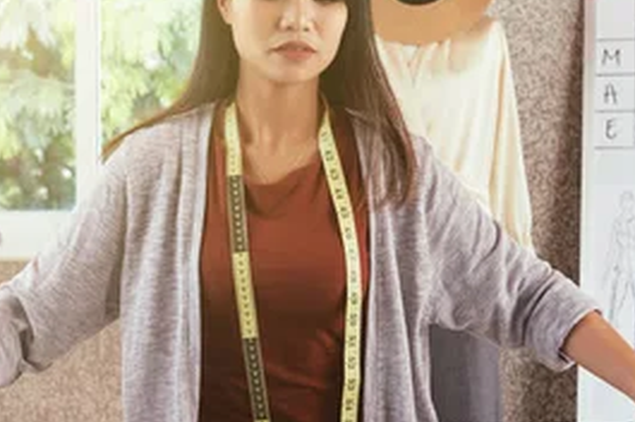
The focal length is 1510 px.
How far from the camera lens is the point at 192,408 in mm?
1848

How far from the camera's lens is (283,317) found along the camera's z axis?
183cm

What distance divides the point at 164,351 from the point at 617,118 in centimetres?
217

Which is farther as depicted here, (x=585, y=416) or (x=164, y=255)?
(x=585, y=416)

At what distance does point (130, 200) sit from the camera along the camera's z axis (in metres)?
1.90

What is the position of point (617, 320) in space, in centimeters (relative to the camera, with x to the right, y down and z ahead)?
(71, 26, 366)

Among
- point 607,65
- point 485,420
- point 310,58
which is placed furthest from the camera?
point 607,65

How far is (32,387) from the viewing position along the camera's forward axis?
381cm

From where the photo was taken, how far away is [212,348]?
1849 millimetres

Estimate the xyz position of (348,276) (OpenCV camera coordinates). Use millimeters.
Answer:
(37, 80, 1841)

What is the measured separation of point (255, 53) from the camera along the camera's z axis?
1.82 metres

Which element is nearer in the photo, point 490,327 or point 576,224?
point 490,327

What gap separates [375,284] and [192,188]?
10.0 inches

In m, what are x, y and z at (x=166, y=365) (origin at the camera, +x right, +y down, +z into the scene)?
(-0.19, 0.19, 1.85)

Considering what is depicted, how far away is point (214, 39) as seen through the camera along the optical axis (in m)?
1.95

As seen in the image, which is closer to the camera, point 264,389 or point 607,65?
point 264,389

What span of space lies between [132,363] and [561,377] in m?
2.16

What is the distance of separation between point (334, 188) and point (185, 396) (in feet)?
1.04

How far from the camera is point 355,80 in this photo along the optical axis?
192cm

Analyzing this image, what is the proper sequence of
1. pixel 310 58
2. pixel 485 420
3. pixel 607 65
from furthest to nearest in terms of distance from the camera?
pixel 607 65 > pixel 485 420 > pixel 310 58

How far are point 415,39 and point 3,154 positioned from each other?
1185mm

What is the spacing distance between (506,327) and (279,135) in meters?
0.37

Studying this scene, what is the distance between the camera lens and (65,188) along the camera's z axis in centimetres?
395
